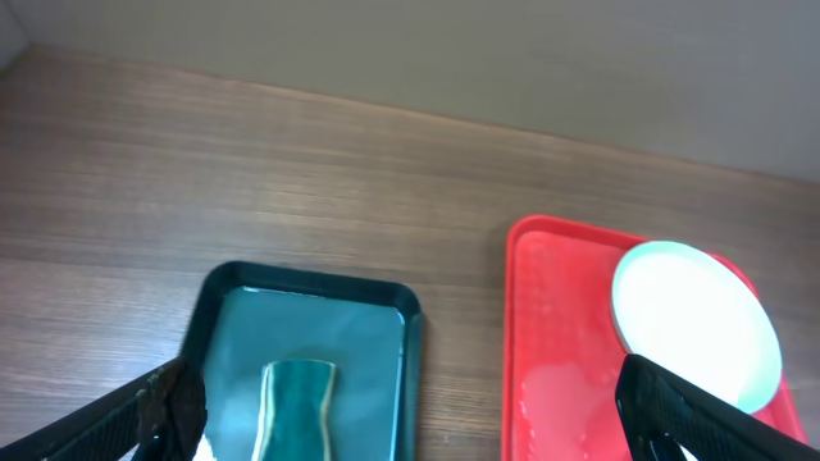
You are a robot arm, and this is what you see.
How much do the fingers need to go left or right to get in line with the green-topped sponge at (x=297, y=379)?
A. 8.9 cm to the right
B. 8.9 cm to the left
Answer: B. 8.9 cm to the left
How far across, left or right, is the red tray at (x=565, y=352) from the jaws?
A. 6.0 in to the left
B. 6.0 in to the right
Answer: B. 6.0 in to the right
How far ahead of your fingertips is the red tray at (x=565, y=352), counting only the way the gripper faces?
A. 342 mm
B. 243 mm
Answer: B. 243 mm
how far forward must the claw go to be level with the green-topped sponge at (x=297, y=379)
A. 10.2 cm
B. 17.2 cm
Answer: B. 17.2 cm
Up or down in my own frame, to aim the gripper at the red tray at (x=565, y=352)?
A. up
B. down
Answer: B. down
